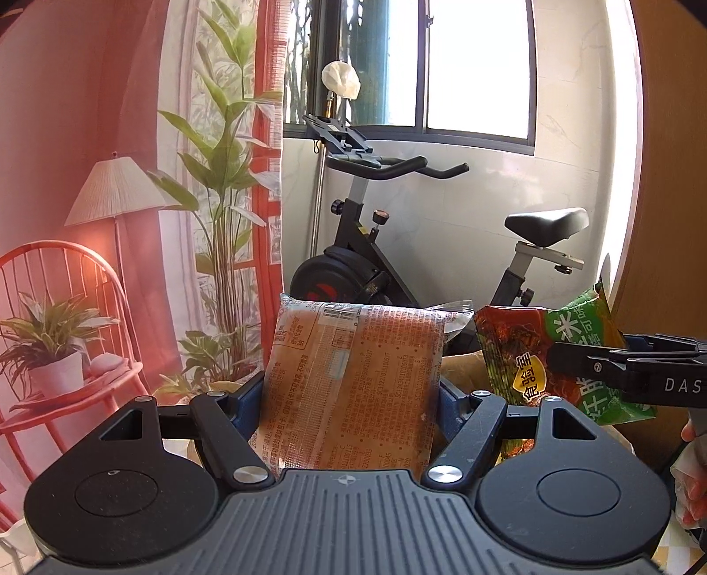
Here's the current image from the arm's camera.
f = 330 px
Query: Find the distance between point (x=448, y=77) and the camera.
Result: 1102 mm
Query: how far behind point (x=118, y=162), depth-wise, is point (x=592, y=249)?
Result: 360 mm
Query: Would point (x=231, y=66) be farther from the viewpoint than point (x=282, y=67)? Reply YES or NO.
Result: NO
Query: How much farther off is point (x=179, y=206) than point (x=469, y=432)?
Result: 582 mm
